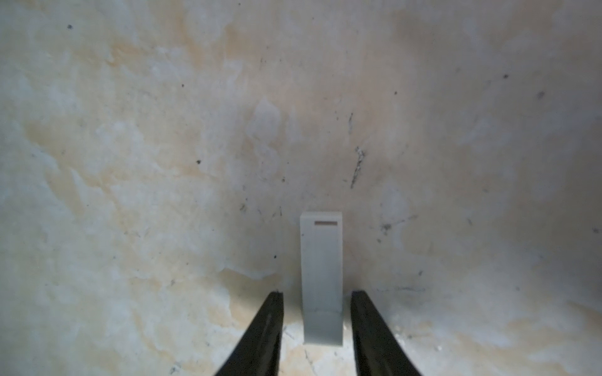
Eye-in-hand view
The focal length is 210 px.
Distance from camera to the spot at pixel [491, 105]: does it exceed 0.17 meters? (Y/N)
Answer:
N
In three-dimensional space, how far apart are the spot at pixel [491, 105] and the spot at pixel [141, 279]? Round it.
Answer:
0.17 meters
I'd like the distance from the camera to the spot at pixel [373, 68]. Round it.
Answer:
0.08 meters
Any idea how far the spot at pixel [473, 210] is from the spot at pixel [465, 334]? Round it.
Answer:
0.05 meters
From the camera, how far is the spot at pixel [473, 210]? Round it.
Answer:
0.08 meters
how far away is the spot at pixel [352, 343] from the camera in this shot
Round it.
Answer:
0.10 meters
